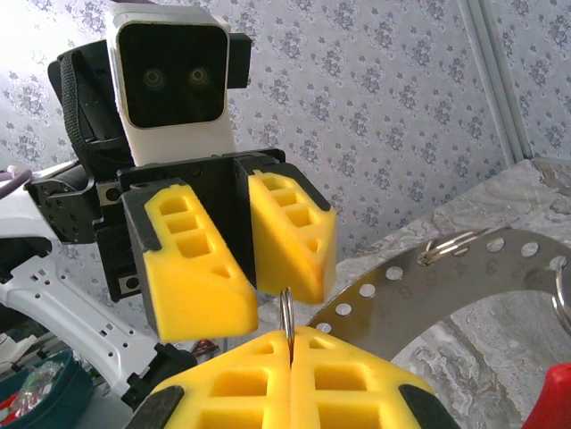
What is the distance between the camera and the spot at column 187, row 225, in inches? 5.0 in.
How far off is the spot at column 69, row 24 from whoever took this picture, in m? 0.600 m.
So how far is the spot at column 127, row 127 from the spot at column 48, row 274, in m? 0.359 m.
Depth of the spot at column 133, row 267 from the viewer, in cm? 16.7 cm.
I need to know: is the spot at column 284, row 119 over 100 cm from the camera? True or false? False.
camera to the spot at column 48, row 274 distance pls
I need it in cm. 41.9 cm.
